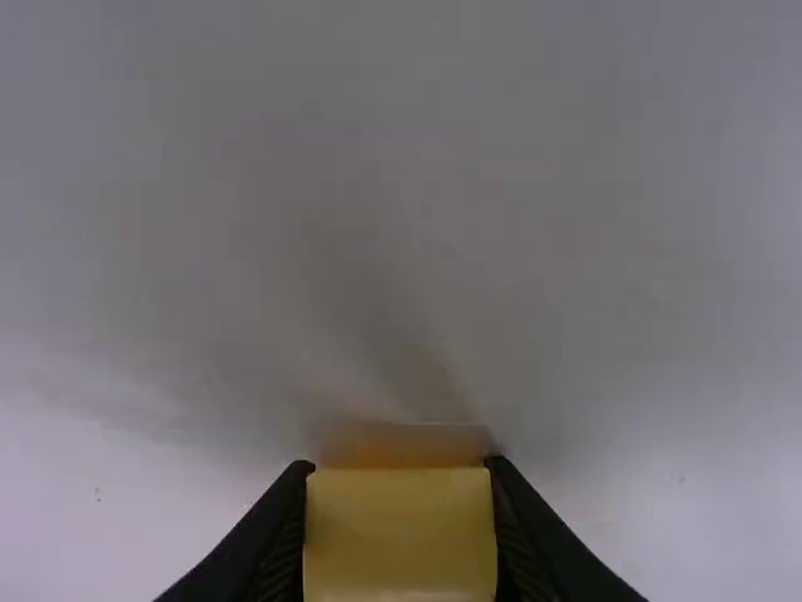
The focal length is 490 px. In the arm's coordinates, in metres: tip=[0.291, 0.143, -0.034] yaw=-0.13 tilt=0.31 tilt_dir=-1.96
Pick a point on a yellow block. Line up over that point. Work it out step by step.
Yellow block: pixel (401, 541)
Where the gripper would land: (408, 457)
Offset right in the image: about 0.001 m
Offset up in the image: about 0.007 m, ignoring height (the point only appears below the landing spot because of the viewpoint)
Image right, in the arm's axes = (cos(yaw), sin(yaw)) = (cos(-0.13), sin(-0.13)) = (0.992, -0.130)
Image up, in the arm's axes = (-sin(yaw), cos(yaw)) = (0.130, 0.992)
Move = offset right * image right + offset up * image up = 0.001 * (0.992, -0.130) + 0.007 * (0.130, 0.992) = (0.002, 0.007) m
Goal = tip + move = (0.291, 0.143) + (0.002, 0.007) = (0.293, 0.150) m
Length of the move = sqrt(0.002^2 + 0.007^2) = 0.007 m
Already lined up (within 0.02 m)? 0.007 < 0.02, so yes
